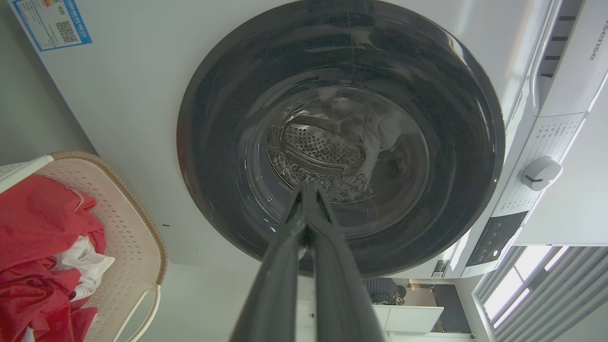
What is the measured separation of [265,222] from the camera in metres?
0.424

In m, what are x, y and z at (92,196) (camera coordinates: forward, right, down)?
(0.339, -0.319, 0.025)

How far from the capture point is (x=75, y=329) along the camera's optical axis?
0.332m

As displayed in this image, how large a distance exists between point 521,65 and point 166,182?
51.7 cm

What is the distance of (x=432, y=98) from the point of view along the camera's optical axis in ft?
0.878

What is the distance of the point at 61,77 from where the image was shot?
292 mm

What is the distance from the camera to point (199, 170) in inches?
13.02

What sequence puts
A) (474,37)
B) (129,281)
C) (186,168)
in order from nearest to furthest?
(474,37) → (186,168) → (129,281)

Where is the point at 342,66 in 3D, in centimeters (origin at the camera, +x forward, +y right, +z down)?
(26.3, 4.4, -13.0)

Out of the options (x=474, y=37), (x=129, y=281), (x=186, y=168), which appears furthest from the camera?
(x=129, y=281)

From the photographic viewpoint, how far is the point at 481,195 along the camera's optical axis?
0.311 meters

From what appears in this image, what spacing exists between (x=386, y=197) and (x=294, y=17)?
280 millimetres

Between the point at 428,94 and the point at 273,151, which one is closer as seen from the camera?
the point at 428,94

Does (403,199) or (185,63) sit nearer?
(185,63)

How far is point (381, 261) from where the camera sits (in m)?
0.425

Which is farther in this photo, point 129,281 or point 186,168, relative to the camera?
point 129,281

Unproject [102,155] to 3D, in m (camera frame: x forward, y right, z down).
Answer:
(0.352, -0.315, -0.039)

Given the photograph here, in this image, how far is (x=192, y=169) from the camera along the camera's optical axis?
1.071 feet

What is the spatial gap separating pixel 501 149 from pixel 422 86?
0.432ft

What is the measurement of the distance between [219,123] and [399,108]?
0.230 meters

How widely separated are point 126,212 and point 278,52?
0.341m

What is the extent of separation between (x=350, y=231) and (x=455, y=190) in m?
0.184

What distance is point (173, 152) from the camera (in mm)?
344
